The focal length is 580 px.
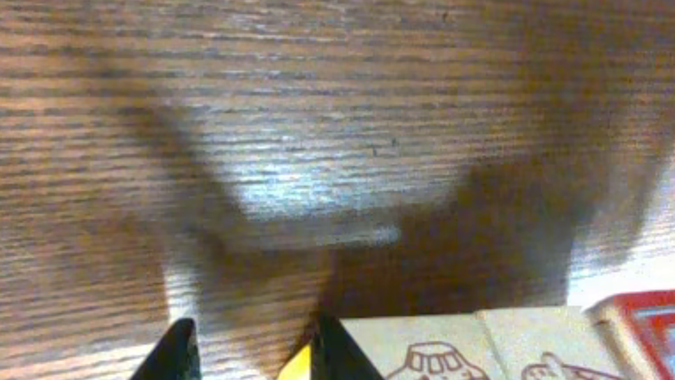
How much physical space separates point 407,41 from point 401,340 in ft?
0.173

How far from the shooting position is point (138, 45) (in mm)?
77

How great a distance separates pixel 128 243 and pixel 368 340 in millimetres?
45

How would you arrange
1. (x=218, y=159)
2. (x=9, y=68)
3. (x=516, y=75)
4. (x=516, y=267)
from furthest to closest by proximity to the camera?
(x=516, y=267)
(x=516, y=75)
(x=218, y=159)
(x=9, y=68)

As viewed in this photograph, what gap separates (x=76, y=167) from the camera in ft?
0.263

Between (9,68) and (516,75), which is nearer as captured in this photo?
(9,68)

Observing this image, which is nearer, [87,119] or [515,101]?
[87,119]

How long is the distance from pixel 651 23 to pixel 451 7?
55 millimetres

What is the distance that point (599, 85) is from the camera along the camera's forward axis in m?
0.131

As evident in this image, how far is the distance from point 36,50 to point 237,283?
0.174ft

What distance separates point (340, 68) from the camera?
3.77 inches

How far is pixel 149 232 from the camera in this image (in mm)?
90

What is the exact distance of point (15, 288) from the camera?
0.083 metres

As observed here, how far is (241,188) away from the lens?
96 millimetres

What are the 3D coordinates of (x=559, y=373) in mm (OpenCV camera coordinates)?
(41, 34, 116)

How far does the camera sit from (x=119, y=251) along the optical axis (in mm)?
89

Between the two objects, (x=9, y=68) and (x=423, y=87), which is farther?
(x=423, y=87)

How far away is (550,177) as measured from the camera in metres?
0.135

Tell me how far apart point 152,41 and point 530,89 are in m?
0.078

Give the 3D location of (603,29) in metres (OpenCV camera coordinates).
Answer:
(0.054, -0.033, 0.124)

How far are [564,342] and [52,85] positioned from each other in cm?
10.6

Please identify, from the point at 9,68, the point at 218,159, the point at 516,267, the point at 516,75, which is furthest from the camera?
the point at 516,267

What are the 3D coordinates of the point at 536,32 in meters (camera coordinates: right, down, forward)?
(0.038, -0.031, 0.115)
